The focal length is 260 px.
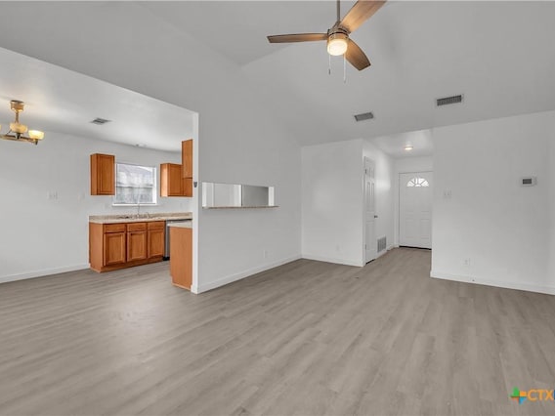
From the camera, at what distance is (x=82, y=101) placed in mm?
3386

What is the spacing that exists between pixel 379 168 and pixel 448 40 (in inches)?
149

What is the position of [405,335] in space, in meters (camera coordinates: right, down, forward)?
(1.26, 1.25, 2.56)

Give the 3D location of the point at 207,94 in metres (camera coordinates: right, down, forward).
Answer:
(-1.01, -1.65, 3.80)

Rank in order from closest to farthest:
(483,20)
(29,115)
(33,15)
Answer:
(33,15) < (483,20) < (29,115)

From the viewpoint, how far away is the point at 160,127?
447 cm

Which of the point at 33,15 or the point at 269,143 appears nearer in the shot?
the point at 33,15

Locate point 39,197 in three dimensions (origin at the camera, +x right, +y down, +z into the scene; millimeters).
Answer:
(-4198, -182, 4669)

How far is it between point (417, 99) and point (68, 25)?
14.1ft

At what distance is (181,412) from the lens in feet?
5.29

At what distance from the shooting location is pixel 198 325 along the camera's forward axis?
9.03 ft

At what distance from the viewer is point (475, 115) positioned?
4060 millimetres

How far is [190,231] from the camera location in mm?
3948

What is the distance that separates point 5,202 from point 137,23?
3.82 meters

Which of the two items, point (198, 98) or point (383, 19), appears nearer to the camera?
point (383, 19)

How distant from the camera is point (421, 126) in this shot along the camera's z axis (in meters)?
4.54

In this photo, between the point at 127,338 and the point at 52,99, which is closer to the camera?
the point at 127,338

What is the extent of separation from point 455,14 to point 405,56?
0.64 metres

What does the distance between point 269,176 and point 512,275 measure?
14.0 ft

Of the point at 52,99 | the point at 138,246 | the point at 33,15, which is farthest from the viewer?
the point at 138,246

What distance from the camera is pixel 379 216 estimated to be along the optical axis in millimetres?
6559

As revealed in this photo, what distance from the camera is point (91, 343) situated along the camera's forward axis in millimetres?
2408

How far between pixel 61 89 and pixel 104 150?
8.87 ft
